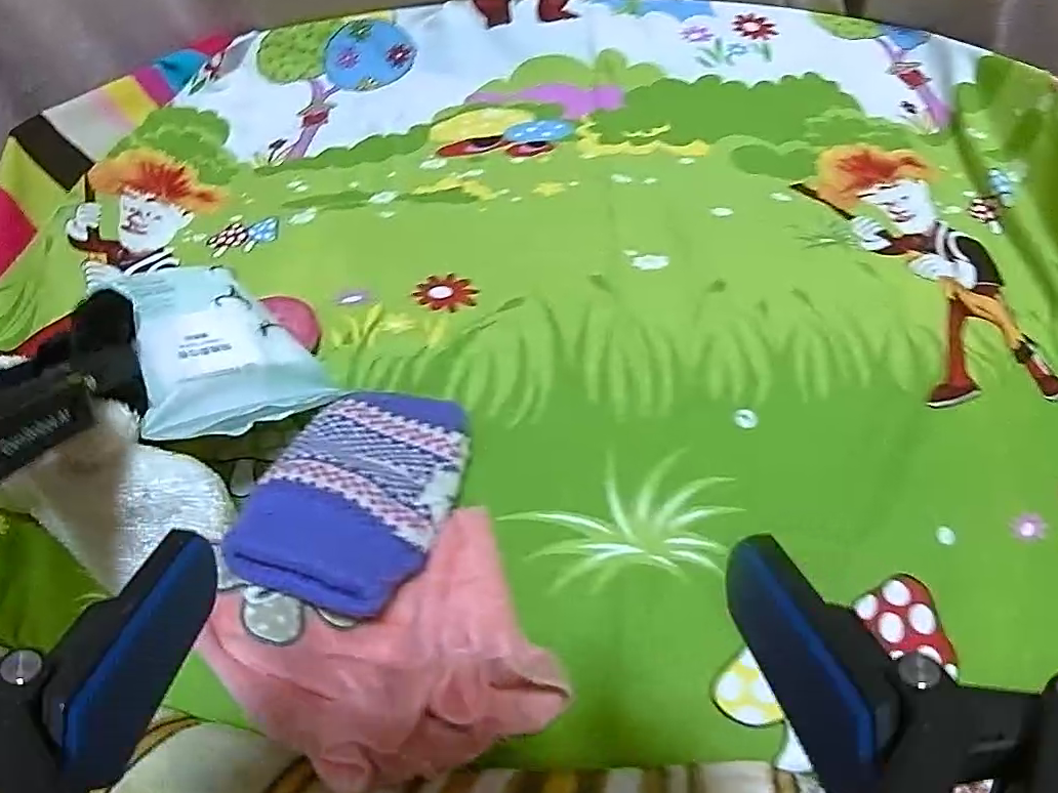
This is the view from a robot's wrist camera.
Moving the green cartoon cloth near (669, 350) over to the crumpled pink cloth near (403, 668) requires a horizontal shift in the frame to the left.
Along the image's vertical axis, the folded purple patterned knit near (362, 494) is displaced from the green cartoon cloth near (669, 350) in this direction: down.
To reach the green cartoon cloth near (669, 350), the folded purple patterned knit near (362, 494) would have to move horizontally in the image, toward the right.
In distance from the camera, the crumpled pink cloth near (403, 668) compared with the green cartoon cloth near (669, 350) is closer.
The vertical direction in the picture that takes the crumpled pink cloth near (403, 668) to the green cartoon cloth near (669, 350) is up.
